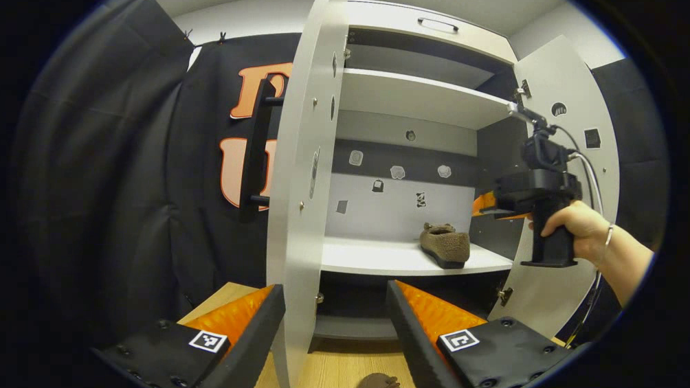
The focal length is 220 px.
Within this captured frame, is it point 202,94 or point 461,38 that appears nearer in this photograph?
point 461,38

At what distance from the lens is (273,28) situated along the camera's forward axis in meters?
0.827

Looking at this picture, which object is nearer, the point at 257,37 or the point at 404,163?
the point at 404,163

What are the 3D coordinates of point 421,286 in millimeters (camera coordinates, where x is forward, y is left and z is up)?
(640, -256, -347)

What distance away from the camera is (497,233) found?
51.7cm

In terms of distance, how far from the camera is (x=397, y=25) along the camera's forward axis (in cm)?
39.4

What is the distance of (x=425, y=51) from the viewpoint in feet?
1.558

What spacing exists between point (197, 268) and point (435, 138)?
3.761ft

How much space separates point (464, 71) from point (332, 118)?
55.4cm

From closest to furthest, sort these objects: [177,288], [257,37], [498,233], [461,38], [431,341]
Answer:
[431,341] < [461,38] < [498,233] < [177,288] < [257,37]

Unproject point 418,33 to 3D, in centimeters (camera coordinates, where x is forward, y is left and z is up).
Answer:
(39.7, -19.6, 46.2)

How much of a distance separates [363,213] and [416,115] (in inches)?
16.05

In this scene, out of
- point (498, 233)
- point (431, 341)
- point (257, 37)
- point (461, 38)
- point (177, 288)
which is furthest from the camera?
point (257, 37)

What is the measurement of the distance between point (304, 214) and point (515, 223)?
0.540m

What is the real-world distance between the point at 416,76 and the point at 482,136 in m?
0.331

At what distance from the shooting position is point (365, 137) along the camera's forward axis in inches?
27.87

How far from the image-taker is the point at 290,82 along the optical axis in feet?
0.463

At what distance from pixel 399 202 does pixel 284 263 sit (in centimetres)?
60.3

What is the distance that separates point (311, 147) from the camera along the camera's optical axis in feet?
0.639

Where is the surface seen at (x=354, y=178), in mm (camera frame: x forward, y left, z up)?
(714, -33, 56)

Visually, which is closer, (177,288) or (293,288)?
(293,288)

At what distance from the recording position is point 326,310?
0.468m

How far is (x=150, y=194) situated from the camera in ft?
1.986
